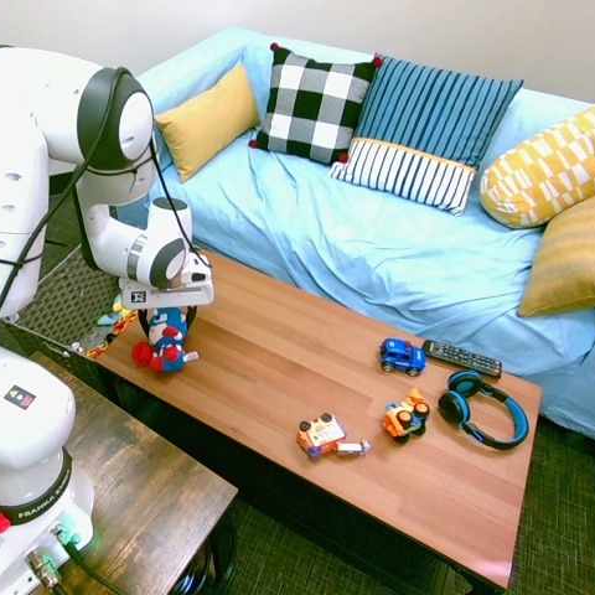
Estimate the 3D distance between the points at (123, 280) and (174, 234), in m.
0.189
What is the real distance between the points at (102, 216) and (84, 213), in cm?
4.5
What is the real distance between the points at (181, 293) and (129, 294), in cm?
11.1
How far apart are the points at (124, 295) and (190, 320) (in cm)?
17.3
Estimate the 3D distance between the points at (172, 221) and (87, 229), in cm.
15.4
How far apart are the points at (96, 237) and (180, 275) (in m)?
0.200
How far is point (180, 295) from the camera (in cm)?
106.9
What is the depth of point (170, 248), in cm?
88.4
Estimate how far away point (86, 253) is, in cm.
89.8
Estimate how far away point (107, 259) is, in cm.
89.0
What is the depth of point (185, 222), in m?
0.929
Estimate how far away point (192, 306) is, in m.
1.108
